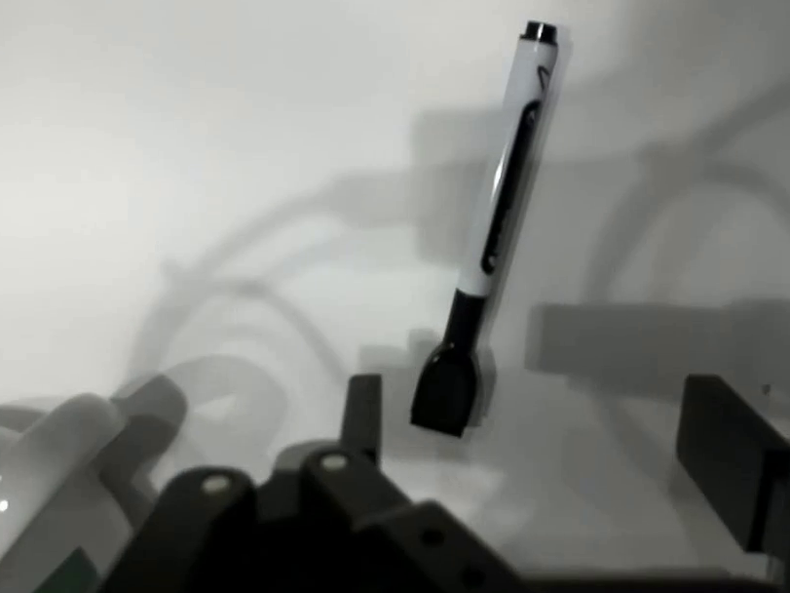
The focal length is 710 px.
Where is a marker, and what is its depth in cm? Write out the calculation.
Pixel: (446, 389)
Opposite edges: (435, 429), (548, 24)
Apparent size = sqrt((548 - 435)^2 + (429 - 24)^2) = 420 px
True size: about 12.2 cm
Distance = focal length * true size / apparent size = 710 * 12.2 / 420 = 20.6 cm
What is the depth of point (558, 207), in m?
0.208
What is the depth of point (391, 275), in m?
0.221
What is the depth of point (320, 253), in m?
0.222
